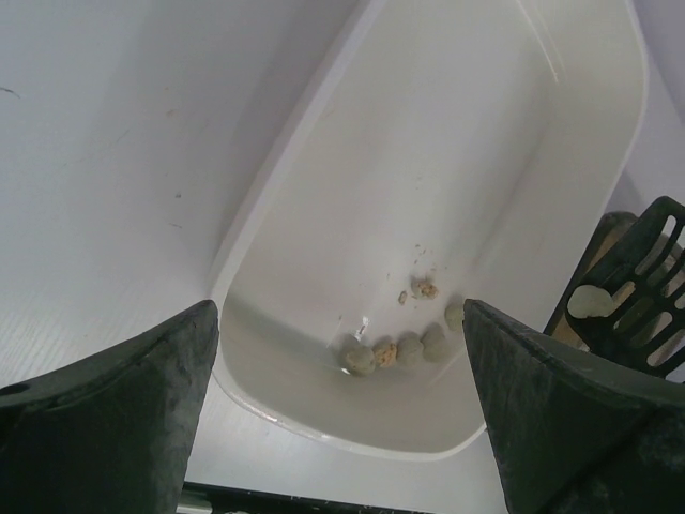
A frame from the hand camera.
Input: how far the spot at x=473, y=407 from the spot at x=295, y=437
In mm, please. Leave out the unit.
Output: 181
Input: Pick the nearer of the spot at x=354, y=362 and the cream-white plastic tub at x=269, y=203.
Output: cream-white plastic tub at x=269, y=203
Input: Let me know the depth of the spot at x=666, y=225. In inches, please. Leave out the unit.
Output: 11.0
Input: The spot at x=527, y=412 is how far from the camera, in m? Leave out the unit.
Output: 0.098
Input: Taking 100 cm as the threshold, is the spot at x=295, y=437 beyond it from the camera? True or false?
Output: False
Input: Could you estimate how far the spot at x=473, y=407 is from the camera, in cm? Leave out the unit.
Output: 42.1
